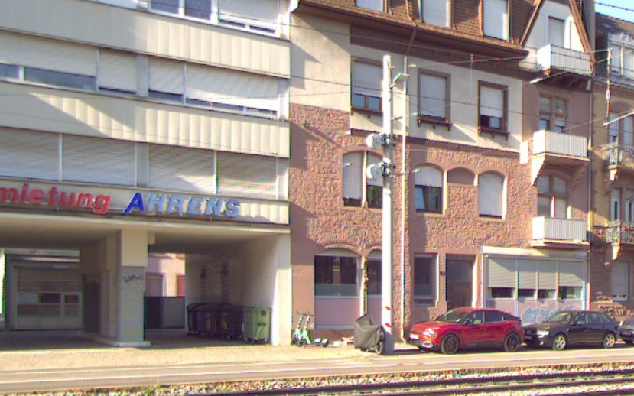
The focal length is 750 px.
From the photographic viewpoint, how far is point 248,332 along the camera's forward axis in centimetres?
2748

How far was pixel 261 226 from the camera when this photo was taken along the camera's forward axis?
2725 cm

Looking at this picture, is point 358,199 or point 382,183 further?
point 358,199

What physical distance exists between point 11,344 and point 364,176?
13.3 metres

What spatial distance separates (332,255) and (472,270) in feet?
22.3

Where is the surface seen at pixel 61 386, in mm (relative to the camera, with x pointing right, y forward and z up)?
(-4341, 13407, -3129)

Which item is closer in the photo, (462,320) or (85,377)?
(85,377)

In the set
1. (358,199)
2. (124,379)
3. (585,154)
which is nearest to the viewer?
(124,379)

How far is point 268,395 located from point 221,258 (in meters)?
21.3

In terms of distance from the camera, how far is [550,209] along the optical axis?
1297 inches

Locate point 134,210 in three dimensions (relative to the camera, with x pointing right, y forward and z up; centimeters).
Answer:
(-581, 2577, -47)

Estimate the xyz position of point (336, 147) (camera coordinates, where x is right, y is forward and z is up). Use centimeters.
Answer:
(76, 2881, 176)

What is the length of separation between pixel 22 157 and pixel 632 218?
81.8ft

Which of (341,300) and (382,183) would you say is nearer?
(382,183)

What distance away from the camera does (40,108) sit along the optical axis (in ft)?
81.6

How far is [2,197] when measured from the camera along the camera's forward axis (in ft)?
79.2

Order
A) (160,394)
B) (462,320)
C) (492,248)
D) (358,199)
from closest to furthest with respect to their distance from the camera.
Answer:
(160,394) → (462,320) → (358,199) → (492,248)

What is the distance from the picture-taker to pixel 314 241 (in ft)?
92.2

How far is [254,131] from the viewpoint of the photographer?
27.5 metres

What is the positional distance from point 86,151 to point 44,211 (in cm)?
234

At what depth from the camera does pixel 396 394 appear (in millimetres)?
12942

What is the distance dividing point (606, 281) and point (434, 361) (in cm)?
1833

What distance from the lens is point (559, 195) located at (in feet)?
109
